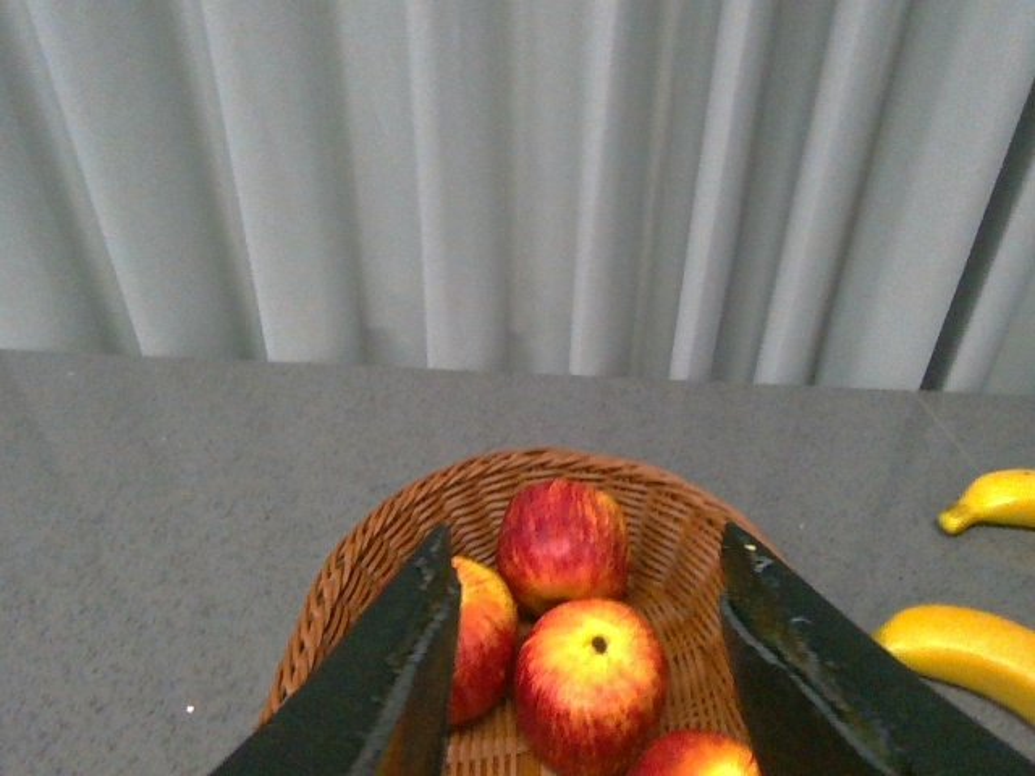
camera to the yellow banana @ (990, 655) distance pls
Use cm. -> 32.5
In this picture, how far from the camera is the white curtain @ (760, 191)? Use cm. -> 56.6
